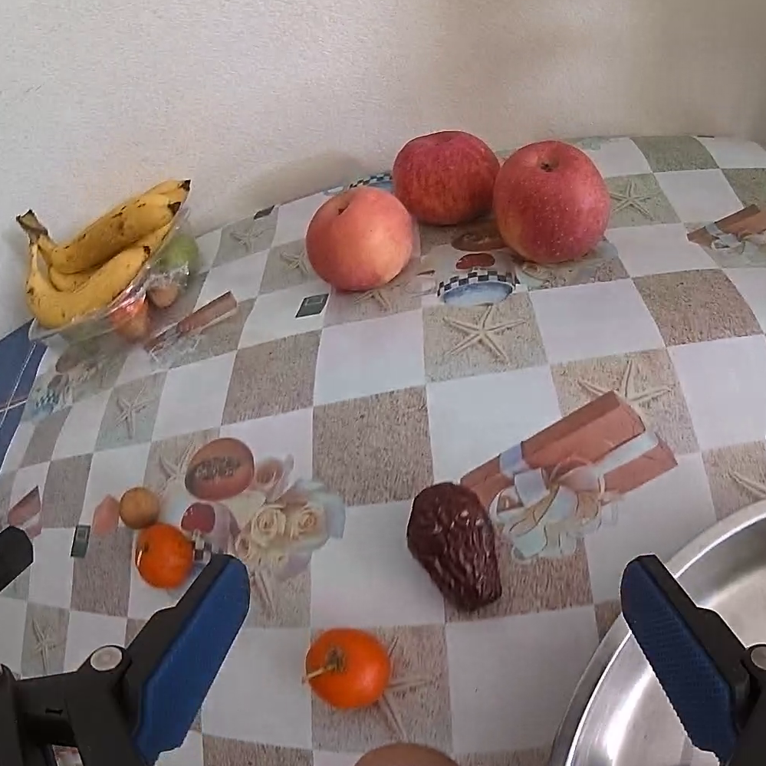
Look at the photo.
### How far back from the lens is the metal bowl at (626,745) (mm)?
154 mm

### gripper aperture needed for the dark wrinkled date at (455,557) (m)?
0.035 m

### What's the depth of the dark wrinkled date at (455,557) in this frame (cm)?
19.0 cm

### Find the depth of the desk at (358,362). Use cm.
28.0 cm

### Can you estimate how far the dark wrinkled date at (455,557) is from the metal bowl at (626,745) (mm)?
115 mm

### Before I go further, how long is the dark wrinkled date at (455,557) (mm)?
57 mm

